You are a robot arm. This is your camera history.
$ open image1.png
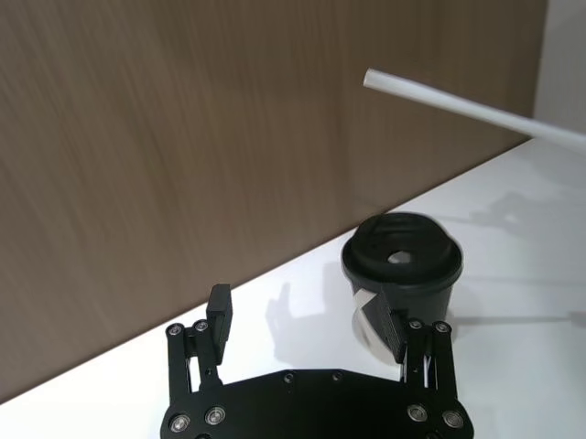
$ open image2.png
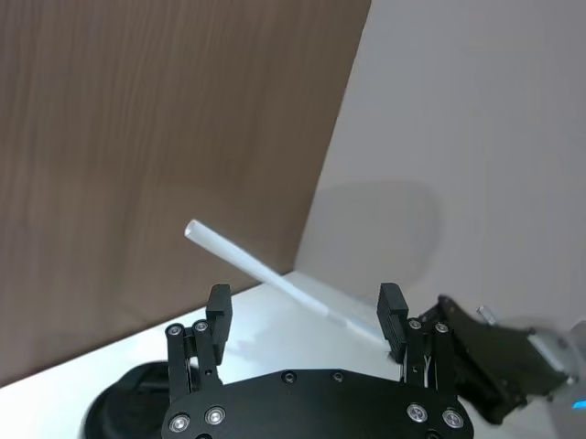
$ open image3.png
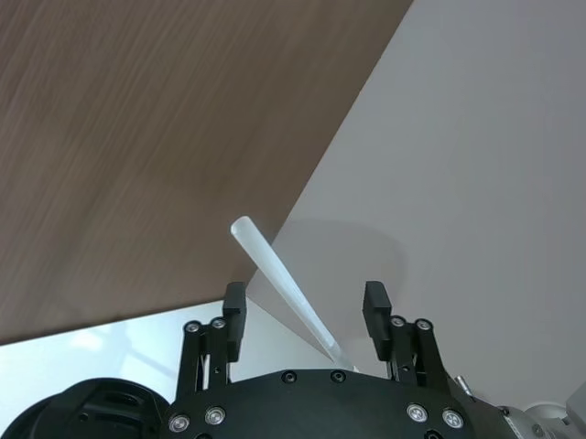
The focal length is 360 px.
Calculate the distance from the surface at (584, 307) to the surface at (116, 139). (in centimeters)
69.4
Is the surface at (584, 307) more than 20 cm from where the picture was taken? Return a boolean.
true
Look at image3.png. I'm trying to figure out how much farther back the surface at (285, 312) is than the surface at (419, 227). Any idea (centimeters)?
10.2
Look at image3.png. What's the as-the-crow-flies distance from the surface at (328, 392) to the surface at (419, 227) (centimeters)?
58.1
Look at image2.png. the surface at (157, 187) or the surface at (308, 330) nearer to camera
surface at (157, 187)
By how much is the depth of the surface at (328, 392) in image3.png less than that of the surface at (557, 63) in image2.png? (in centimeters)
41.2
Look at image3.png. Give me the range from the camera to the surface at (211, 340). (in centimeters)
15.1
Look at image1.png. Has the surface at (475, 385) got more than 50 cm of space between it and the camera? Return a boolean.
false
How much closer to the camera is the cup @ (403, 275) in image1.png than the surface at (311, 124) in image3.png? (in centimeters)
38.1
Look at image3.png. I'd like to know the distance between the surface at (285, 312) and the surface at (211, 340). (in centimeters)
62.4
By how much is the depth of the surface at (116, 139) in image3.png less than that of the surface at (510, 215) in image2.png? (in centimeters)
29.4
